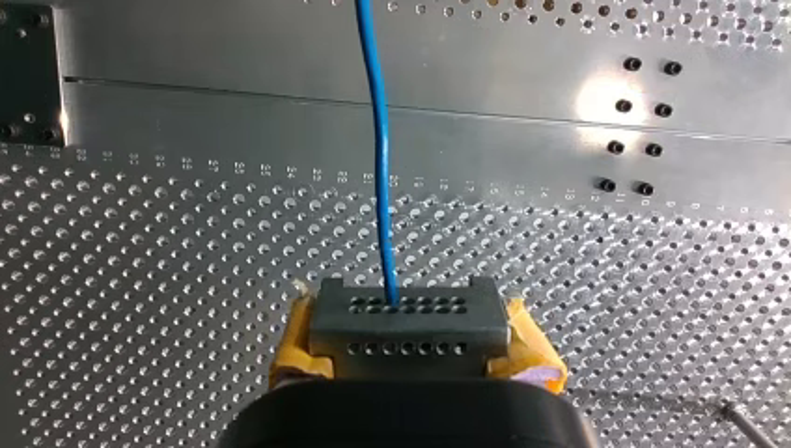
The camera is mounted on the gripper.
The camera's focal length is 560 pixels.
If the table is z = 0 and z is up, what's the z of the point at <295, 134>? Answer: Its height is 0.0 inches.
